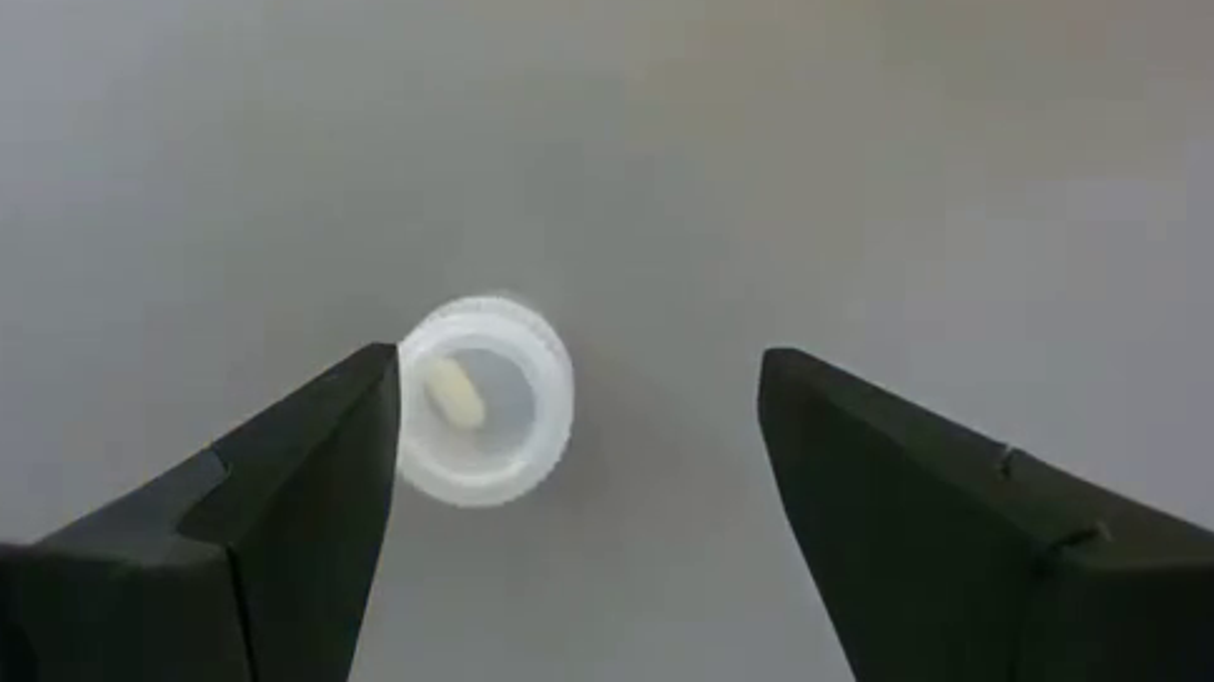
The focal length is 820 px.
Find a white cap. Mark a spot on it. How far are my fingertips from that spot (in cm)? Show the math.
Where the fingertips would meet: pixel (586, 381), depth ≈ 11.0 cm
White cap: pixel (480, 452), depth ≈ 21.7 cm
Forward = object depth − fingertip depth = 21.7 − 11.0 = 10.7 cm
Right of the fingertips ≈ -1.8 cm
Down from the fingertips ≈ 3.8 cm
Distance = √(forward² + right² + down²) = √(10.7² + (-1.8)² + 3.8²) = 11.5 cm
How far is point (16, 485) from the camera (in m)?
0.22
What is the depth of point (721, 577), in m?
0.22
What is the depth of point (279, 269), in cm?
22.1
